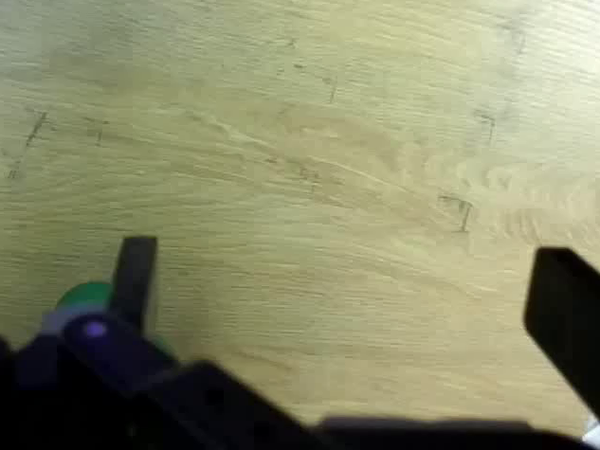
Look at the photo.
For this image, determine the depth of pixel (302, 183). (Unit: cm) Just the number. 44.9
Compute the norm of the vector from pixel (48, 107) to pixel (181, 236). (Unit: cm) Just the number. 11.2
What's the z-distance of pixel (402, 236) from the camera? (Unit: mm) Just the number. 488
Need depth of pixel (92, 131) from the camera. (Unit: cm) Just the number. 38.8
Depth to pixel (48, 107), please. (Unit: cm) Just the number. 37.5
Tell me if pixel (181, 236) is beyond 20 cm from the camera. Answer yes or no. yes
